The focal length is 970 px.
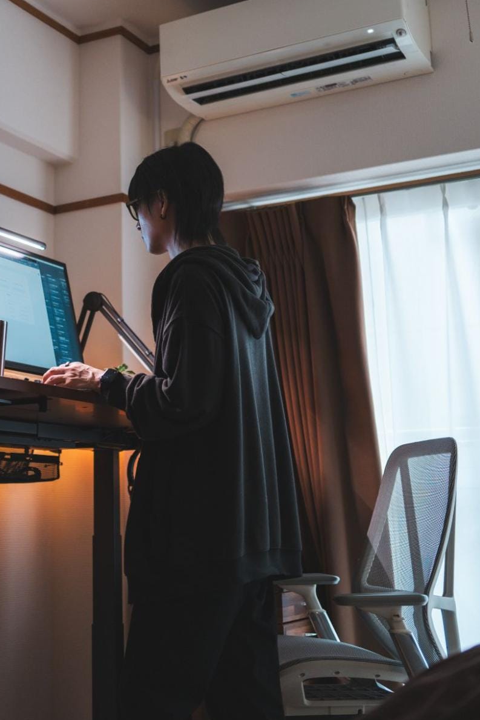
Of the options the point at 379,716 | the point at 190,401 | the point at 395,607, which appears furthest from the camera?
the point at 395,607

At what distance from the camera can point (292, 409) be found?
138 inches

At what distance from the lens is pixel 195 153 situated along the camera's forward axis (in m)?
2.17

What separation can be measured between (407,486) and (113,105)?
182 centimetres

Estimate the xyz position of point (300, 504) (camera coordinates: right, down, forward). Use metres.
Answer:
(0.21, 0.50, 3.45)

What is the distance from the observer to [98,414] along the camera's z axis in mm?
2674

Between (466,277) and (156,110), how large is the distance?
4.61 ft

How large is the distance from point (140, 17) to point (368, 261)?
4.25ft

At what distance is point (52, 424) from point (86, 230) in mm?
1120

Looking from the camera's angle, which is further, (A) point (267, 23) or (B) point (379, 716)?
(A) point (267, 23)

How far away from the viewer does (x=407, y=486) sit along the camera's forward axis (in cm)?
281

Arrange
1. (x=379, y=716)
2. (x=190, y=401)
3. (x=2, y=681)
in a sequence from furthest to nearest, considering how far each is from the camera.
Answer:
1. (x=2, y=681)
2. (x=190, y=401)
3. (x=379, y=716)

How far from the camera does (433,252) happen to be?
344 cm

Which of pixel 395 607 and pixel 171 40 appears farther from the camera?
pixel 171 40

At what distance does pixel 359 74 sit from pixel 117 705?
2.20m

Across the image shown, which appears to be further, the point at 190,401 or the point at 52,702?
the point at 52,702

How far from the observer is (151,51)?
3.85 m

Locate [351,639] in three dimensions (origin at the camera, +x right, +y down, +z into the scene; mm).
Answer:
(365, 911, 3289)

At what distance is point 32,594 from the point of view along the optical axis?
3.35m

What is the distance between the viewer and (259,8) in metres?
3.32

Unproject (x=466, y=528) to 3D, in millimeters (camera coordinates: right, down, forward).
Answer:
(745, 550, 3294)

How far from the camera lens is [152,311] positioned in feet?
6.88

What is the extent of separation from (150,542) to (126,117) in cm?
216
